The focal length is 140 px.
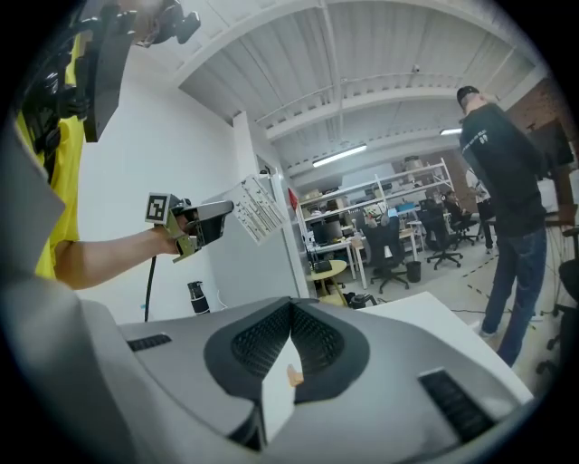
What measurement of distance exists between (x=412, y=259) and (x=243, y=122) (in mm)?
3572

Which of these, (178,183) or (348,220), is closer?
(178,183)

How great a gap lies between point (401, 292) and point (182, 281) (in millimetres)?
2313

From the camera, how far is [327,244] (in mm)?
2763

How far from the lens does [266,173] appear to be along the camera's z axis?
93.3 centimetres

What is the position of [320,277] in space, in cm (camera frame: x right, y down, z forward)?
(26.0, 42.5, 116.7)

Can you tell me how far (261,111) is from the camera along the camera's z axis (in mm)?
1574

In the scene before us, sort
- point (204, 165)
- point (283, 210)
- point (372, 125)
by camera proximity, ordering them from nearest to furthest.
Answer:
point (283, 210) < point (204, 165) < point (372, 125)

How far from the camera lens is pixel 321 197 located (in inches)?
121.35

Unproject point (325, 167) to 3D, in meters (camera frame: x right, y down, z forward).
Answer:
(0.927, -1.738, 3.508)

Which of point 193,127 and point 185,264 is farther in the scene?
point 193,127

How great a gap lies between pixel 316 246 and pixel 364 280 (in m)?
1.154

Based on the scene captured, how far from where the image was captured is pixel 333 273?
1.203 m

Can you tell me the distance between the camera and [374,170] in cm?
351.4

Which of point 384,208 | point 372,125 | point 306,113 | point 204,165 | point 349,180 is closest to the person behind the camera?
point 204,165

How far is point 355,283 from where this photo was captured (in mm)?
2126

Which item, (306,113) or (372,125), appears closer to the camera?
(306,113)

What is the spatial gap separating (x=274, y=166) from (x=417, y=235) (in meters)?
3.193

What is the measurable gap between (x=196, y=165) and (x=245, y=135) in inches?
33.79

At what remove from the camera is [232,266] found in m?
0.746

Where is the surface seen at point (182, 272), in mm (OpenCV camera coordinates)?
(-647, 249, 661)

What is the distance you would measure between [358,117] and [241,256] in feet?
9.668

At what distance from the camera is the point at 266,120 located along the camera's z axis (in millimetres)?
1775
